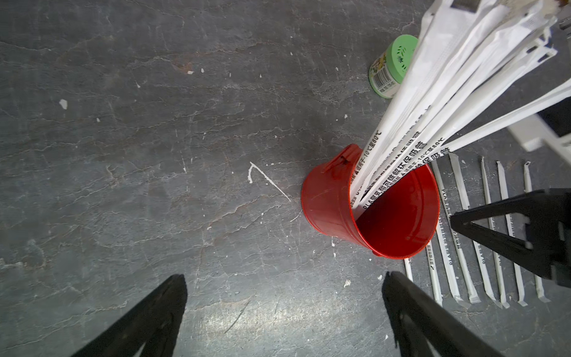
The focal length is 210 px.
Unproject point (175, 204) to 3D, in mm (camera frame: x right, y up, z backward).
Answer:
(-122, -27, -234)

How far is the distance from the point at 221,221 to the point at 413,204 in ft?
0.678

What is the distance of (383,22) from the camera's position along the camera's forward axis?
0.340m

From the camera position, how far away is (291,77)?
0.286 metres

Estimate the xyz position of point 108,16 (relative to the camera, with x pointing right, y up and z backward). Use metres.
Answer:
(-0.202, 0.174, -0.232)

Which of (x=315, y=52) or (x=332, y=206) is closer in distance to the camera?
(x=332, y=206)

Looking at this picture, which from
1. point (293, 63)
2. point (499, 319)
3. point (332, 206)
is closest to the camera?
point (332, 206)

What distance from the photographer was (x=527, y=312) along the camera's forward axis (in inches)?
14.41

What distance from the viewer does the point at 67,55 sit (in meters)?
0.219

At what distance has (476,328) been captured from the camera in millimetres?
332

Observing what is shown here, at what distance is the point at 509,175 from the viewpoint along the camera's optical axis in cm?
38.8

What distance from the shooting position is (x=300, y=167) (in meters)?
0.277

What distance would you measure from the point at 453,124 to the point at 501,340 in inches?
16.29

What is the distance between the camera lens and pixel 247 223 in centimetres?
25.3

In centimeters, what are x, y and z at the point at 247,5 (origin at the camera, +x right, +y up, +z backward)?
(-5.2, 22.2, -27.7)

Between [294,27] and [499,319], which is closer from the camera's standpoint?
[294,27]

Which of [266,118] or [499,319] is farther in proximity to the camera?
[499,319]

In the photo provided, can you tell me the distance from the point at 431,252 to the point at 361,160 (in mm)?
251

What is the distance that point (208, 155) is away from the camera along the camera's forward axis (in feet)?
0.813

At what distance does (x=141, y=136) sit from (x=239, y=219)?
14.0cm

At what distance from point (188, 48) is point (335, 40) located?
0.689 ft

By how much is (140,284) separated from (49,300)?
0.242ft

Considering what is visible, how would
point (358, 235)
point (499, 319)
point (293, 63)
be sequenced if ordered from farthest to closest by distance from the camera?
point (499, 319) > point (293, 63) > point (358, 235)
